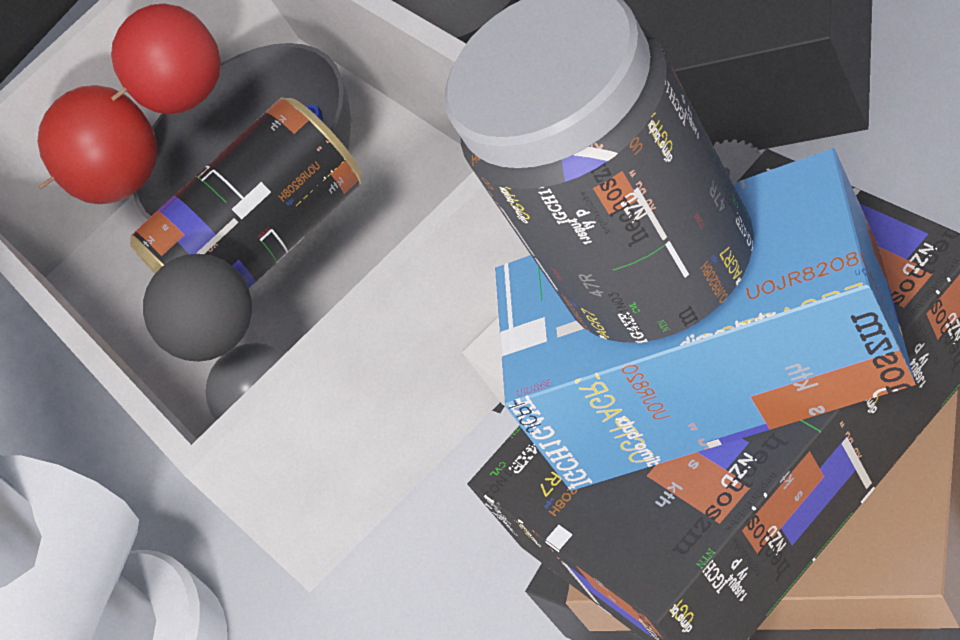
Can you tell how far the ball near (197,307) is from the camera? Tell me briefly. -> Somewhere near 902mm.
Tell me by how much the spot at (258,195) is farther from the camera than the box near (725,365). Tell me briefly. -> Roughly 322mm.
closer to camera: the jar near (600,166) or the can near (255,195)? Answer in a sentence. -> The jar is in front.
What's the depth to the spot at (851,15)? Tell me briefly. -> 940mm.
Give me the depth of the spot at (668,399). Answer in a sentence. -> That's 652mm.
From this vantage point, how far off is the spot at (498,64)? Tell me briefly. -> 582mm.
